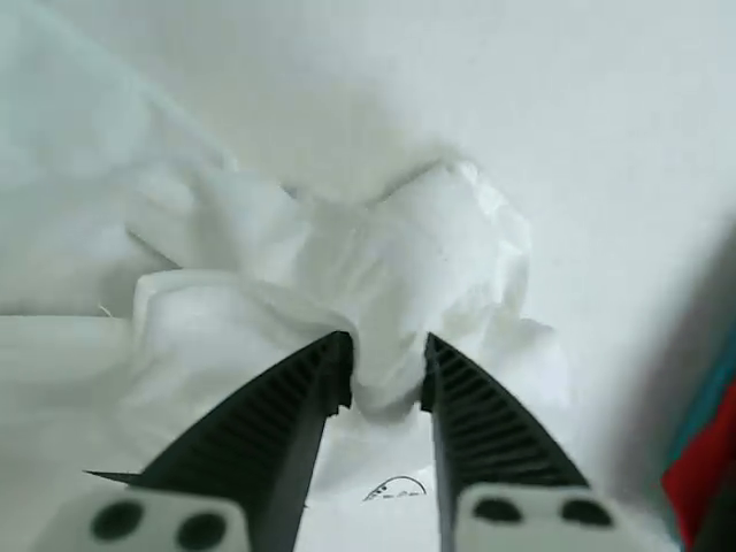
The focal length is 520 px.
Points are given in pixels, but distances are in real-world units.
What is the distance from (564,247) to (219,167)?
13.2 centimetres

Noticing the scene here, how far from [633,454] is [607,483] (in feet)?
0.051

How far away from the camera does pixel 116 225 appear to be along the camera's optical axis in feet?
0.613

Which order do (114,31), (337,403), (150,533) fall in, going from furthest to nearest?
(114,31)
(337,403)
(150,533)

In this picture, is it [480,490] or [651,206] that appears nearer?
[480,490]

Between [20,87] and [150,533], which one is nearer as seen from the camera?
[150,533]

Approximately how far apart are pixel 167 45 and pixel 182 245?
7.0cm

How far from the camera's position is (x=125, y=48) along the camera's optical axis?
0.182m

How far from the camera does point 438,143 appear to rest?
192 mm

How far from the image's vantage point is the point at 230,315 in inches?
6.34

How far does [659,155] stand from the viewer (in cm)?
19.7

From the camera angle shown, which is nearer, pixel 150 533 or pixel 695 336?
pixel 150 533

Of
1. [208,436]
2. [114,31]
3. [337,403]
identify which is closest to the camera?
[208,436]

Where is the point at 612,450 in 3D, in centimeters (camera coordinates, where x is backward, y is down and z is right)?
(-20.8, 6.9, 9.3)

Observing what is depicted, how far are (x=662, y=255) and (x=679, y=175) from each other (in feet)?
0.102

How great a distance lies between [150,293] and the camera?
0.162 metres

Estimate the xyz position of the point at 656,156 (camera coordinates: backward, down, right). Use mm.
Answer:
(-197, -45, 104)

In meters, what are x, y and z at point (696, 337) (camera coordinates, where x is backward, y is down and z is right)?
(-0.205, 0.024, 0.124)

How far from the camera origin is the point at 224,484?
8.3cm

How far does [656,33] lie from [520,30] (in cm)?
5.1

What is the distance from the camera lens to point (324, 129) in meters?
0.189

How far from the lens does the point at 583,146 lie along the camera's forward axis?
19.5cm
